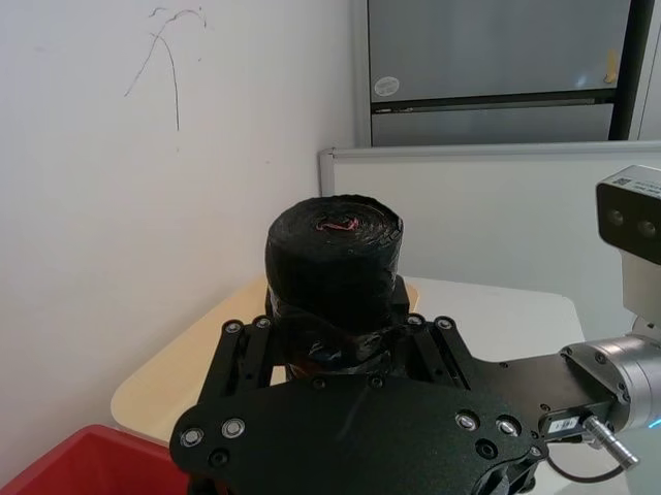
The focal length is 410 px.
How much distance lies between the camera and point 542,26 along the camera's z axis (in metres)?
1.019

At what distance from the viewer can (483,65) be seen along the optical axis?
42.74 inches

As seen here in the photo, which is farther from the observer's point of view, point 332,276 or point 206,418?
point 332,276

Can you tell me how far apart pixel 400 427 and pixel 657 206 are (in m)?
0.174

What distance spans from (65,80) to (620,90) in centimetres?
121.6

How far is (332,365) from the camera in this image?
0.487ft

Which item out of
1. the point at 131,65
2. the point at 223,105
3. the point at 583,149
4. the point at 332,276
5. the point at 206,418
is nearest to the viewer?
the point at 206,418

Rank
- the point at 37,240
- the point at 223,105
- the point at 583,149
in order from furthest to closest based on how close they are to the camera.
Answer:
the point at 583,149, the point at 223,105, the point at 37,240

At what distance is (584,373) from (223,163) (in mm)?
520

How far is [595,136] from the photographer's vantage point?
1.066 m

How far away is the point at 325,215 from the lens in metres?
0.153

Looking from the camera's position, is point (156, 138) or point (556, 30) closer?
point (156, 138)

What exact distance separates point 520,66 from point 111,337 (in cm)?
112.7

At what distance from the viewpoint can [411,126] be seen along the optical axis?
118.9cm

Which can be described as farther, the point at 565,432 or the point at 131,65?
the point at 131,65

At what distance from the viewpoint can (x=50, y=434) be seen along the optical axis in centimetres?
39.6

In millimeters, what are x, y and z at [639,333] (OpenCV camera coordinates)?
(205, 56, 265)

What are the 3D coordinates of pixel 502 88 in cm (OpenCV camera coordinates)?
(46.8, -43.6, 109.1)

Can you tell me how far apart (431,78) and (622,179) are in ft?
3.364

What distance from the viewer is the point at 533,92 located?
1072 millimetres

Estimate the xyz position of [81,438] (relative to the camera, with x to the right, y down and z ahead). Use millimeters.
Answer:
(-216, 165, 351)

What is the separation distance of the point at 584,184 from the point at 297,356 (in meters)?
0.854

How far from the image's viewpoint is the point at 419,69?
1.130 m
